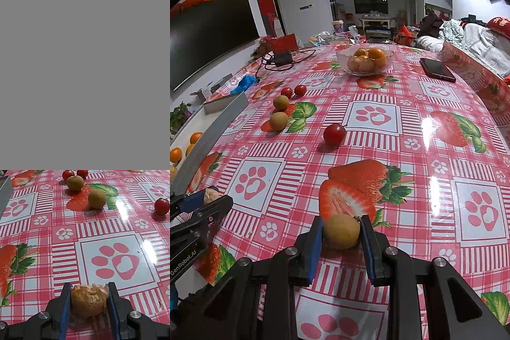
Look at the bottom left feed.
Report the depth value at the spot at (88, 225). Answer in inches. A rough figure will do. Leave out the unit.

7

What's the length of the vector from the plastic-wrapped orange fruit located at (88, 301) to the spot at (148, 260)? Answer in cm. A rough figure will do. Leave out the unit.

8

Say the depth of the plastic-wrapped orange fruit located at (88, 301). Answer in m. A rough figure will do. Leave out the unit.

0.10

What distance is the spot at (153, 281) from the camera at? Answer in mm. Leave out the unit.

129

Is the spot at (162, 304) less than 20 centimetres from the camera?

yes

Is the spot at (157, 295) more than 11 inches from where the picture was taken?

no

